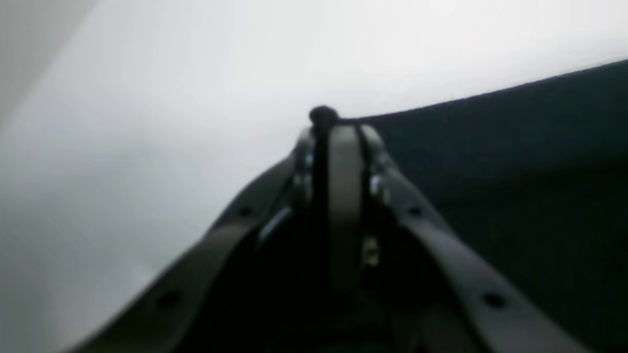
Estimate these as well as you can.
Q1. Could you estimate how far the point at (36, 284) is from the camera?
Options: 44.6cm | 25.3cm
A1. 25.3cm

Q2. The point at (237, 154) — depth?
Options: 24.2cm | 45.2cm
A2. 24.2cm

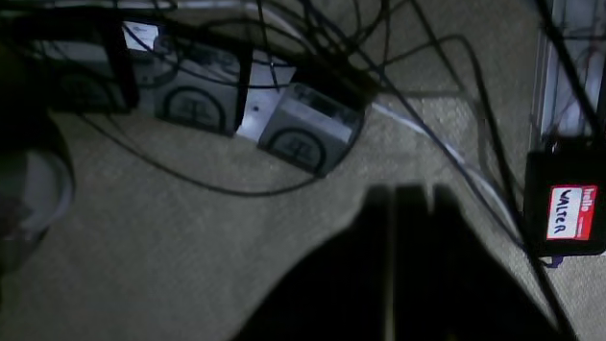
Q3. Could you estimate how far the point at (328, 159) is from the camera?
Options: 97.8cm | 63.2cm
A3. 63.2cm

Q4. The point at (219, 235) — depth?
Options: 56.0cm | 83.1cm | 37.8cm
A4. 83.1cm

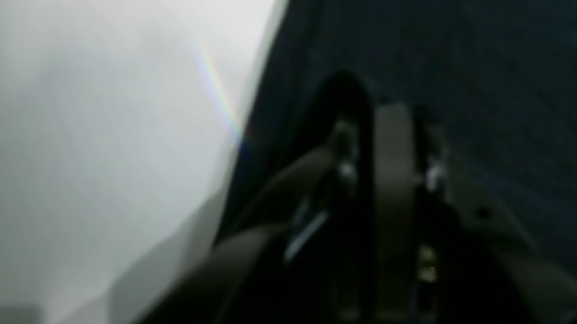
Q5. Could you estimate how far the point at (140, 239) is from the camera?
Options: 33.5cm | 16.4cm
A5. 16.4cm

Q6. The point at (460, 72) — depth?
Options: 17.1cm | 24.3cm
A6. 17.1cm

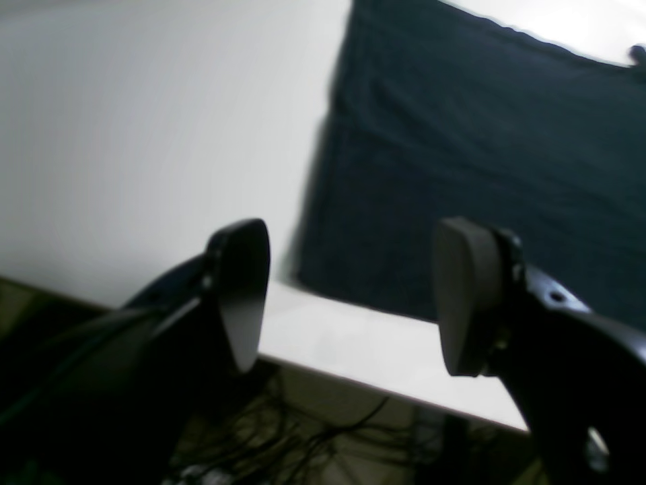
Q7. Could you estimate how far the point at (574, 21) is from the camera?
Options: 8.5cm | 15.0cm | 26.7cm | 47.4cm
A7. 47.4cm

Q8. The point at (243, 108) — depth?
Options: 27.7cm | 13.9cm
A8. 27.7cm

